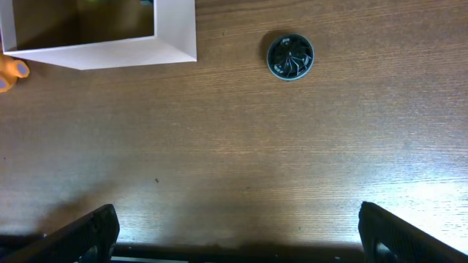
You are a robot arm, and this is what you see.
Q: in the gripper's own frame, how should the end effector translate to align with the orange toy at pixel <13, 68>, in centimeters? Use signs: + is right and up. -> [-33.2, 1.0]
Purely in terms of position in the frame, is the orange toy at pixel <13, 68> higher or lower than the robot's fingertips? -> higher
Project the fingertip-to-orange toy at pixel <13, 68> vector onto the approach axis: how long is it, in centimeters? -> 28.8
